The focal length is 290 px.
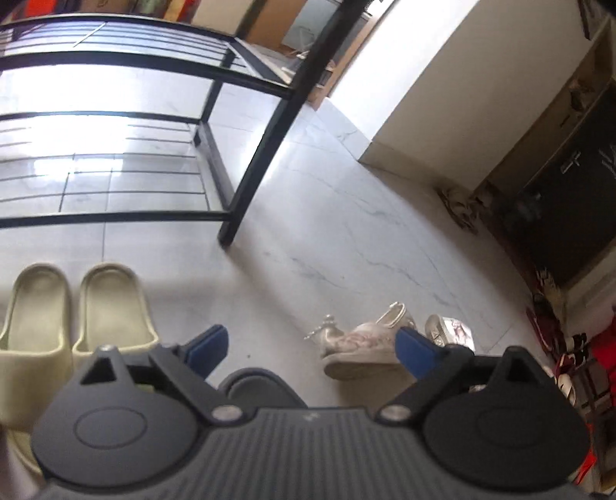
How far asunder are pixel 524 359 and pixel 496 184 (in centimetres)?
214.5

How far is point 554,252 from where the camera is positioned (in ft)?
5.811

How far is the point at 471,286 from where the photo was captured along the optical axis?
865 millimetres

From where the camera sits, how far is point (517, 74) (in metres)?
0.825

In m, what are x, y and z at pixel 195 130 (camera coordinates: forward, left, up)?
(0.559, 0.256, 0.294)

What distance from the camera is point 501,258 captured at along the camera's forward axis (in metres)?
1.376

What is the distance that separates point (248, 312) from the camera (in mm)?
389

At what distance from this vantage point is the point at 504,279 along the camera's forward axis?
1178 millimetres

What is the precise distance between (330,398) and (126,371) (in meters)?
0.344

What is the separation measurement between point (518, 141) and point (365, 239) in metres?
1.513

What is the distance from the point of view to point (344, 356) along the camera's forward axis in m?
0.318

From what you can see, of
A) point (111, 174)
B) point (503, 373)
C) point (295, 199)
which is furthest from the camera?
point (295, 199)

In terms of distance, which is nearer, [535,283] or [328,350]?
[328,350]

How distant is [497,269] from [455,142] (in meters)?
0.646

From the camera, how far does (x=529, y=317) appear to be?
1.063 m

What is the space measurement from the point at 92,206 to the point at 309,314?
0.387 meters

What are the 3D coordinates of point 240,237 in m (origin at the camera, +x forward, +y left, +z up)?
(0.469, 0.116, 0.040)

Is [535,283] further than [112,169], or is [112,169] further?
[535,283]

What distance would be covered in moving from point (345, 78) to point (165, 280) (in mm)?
1097

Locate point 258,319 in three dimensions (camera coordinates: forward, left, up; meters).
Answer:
(0.389, 0.072, -0.081)

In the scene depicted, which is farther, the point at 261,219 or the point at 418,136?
the point at 418,136

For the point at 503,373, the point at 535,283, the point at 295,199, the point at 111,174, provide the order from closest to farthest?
the point at 503,373, the point at 111,174, the point at 295,199, the point at 535,283

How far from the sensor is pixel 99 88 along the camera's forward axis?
52.6 cm
